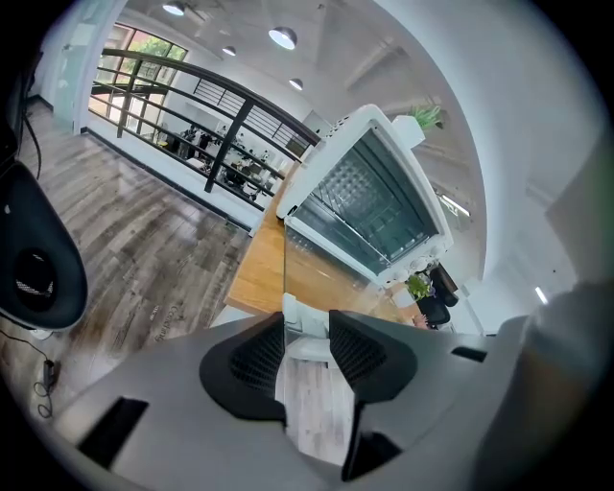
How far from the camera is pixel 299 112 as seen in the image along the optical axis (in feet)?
15.378

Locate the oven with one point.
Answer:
(369, 207)

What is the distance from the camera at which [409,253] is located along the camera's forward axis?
35.1 centimetres

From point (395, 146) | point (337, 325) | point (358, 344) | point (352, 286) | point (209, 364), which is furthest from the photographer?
point (352, 286)

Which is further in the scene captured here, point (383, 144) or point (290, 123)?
point (290, 123)

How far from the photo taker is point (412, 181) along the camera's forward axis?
23.0 centimetres

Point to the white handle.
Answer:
(303, 324)

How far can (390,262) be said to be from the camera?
38.7cm

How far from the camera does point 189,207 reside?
3.369 feet

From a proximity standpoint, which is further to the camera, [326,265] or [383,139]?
[326,265]

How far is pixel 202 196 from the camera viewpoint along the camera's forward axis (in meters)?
1.110

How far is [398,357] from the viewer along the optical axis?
42 millimetres

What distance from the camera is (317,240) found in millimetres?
312

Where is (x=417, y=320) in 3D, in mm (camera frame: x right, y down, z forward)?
(353, 246, 356)

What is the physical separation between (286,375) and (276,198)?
3.399 ft

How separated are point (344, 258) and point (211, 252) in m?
0.983

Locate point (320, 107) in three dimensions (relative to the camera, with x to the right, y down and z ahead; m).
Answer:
(0.596, -5.142, 4.327)

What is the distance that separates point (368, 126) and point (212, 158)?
1280 millimetres

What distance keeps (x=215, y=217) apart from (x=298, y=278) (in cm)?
125.5
